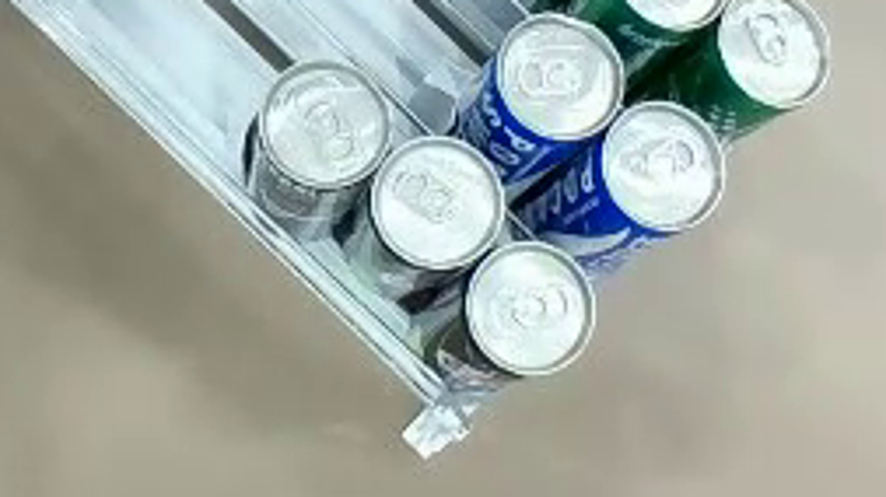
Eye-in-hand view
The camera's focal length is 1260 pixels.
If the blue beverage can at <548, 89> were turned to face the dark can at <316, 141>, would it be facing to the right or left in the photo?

left

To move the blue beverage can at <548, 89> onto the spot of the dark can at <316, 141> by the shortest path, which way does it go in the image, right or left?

left

